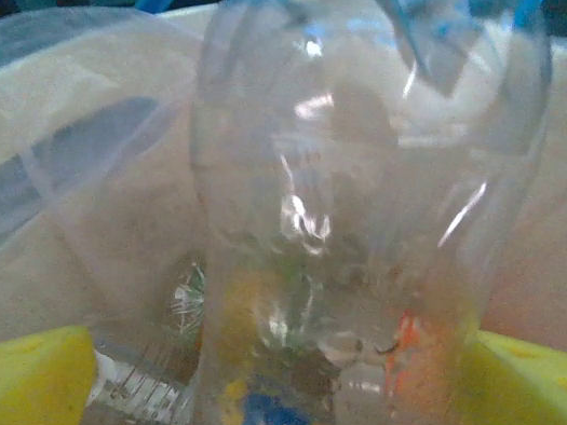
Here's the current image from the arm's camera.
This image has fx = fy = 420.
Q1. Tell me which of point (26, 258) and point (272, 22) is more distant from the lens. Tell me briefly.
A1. Ranking point (26, 258) and point (272, 22) by depth, the farther comes out as point (26, 258).

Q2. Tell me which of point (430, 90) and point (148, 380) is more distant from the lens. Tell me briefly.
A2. Ranking point (430, 90) and point (148, 380) by depth, the farther comes out as point (148, 380).

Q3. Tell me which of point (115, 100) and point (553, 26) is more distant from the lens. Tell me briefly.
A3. Ranking point (115, 100) and point (553, 26) by depth, the farther comes out as point (553, 26).

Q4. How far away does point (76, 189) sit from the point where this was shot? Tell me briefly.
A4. The camera sees point (76, 189) at a depth of 15.3 cm.

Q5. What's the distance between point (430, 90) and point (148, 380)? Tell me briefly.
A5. The vector from point (430, 90) to point (148, 380) has a length of 15.3 cm.

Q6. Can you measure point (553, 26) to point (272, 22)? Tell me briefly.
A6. The distance from point (553, 26) to point (272, 22) is 37.6 cm.

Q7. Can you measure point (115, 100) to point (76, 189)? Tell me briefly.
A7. The real-world distance between point (115, 100) and point (76, 189) is approximately 3.8 cm.

